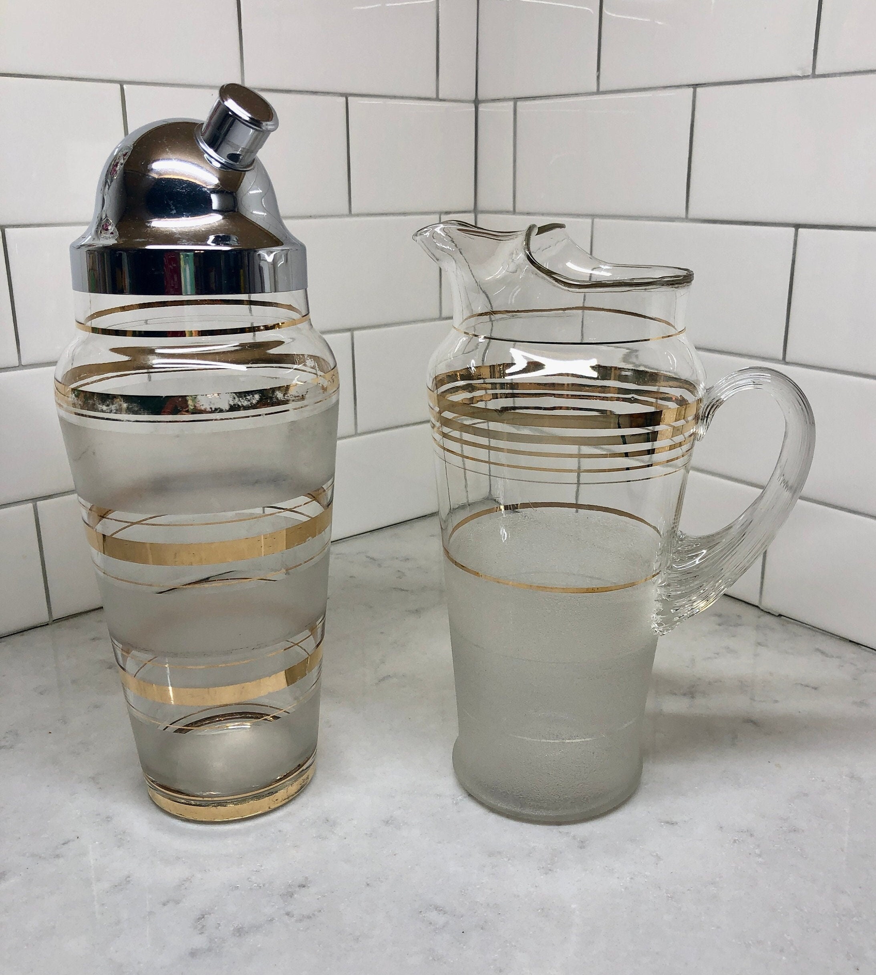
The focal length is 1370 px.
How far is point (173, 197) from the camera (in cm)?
47.8
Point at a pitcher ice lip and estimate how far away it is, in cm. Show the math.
Location: (530, 254)
Edges: (417, 232), (690, 283)
Span in pixels = sqrt((690 - 417)**2 + (283 - 232)**2) = 278 px
Physical span ~ 10.3 cm
Distance = focal length * physical span / span in pixels = 1370 * 10.3 / 278 = 50.8 cm
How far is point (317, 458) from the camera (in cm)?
50.7
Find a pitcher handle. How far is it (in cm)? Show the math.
Location: (755, 522)
Edges: (667, 632), (794, 382)
Span in pixels = sqrt((794 - 667)**2 + (632 - 382)**2) = 280 px
Physical span ~ 10.6 cm
Distance = focal length * physical span / span in pixels = 1370 * 10.6 / 280 = 51.9 cm
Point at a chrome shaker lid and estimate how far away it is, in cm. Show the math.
Location: (191, 210)
Edges: (74, 281), (275, 127)
Span in pixels = sqrt((275 - 74)**2 + (281 - 127)**2) = 253 px
Physical span ~ 8.9 cm
Distance = focal length * physical span / span in pixels = 1370 * 8.9 / 253 = 48.2 cm
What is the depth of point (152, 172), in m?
0.479
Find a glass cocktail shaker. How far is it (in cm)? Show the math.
Location: (202, 458)
Edges: (178, 119), (231, 815)
Span in pixels = sqrt((231 - 178)**2 + (815 - 119)**2) = 698 px
Physical span ~ 25.3 cm
Distance = focal length * physical span / span in pixels = 1370 * 25.3 / 698 = 49.7 cm
